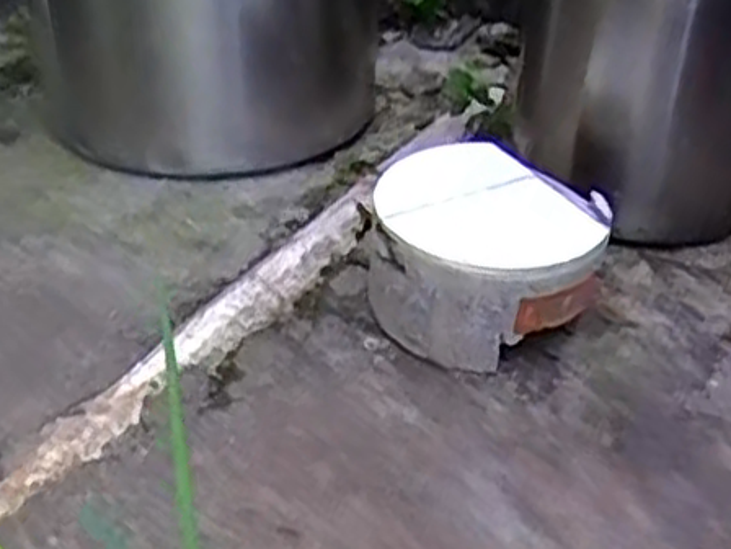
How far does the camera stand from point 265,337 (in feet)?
4.361

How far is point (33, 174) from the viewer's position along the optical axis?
1.729 metres

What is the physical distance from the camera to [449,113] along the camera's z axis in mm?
2010

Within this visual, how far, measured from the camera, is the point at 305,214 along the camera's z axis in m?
1.651

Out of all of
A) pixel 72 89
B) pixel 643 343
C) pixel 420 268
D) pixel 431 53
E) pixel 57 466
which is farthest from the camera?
pixel 431 53

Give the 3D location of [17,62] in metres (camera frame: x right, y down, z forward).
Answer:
(-0.780, -0.473, 2.288)

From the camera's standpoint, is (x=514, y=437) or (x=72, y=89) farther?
(x=72, y=89)

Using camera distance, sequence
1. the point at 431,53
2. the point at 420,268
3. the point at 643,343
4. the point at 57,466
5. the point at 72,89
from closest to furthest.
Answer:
the point at 57,466
the point at 420,268
the point at 643,343
the point at 72,89
the point at 431,53

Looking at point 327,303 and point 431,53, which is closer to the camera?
point 327,303

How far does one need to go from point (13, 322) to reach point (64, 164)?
19.08 inches

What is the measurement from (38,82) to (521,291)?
137.7cm

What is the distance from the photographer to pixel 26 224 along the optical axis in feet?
5.113

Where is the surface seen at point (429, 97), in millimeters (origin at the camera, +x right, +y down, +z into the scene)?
(128, -352, 2038)

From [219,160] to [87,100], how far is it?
0.241m

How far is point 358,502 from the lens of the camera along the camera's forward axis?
1.080 m

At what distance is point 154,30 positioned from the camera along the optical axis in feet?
5.423

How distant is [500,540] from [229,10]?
1.003m

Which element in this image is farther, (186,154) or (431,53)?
(431,53)

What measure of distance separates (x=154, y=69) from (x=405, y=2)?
84.9cm

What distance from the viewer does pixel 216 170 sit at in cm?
177.0

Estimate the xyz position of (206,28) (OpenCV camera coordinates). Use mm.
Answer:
(-260, -402, 1674)

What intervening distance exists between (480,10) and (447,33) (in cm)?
9.9

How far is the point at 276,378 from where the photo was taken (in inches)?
49.35
